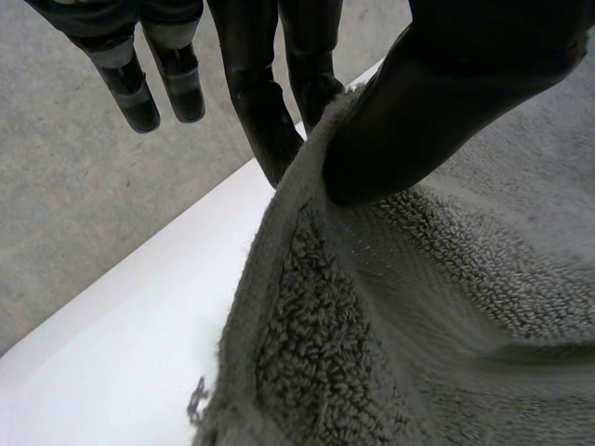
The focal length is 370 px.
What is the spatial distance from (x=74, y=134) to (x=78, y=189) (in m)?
0.09

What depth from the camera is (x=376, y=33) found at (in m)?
0.85

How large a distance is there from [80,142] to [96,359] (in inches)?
13.46

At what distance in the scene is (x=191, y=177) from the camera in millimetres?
692

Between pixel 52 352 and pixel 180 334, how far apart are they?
246mm

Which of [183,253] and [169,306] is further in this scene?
[183,253]

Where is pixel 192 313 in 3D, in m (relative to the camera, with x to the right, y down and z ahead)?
(-0.127, 0.105, 0.438)

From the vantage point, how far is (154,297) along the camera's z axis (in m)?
0.51

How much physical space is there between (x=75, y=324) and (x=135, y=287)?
0.351ft

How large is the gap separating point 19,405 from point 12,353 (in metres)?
0.16

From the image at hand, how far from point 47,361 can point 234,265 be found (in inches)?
11.85

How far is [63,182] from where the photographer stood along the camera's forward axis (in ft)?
1.91

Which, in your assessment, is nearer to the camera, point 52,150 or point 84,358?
point 84,358

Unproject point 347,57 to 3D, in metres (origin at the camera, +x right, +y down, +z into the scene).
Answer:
(0.110, -0.381, 0.819)

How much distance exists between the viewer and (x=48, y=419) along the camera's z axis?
1.335ft

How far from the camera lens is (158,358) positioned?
0.40 m

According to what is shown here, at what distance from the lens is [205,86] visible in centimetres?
66.8

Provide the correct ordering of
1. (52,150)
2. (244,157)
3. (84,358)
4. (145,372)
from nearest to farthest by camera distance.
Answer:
(145,372)
(84,358)
(52,150)
(244,157)

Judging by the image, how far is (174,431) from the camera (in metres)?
0.32

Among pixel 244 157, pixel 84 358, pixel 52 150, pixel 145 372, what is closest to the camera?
pixel 145 372

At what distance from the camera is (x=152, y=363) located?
0.40 meters

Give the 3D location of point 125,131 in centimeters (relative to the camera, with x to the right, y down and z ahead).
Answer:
(-29.3, -16.0, 61.3)
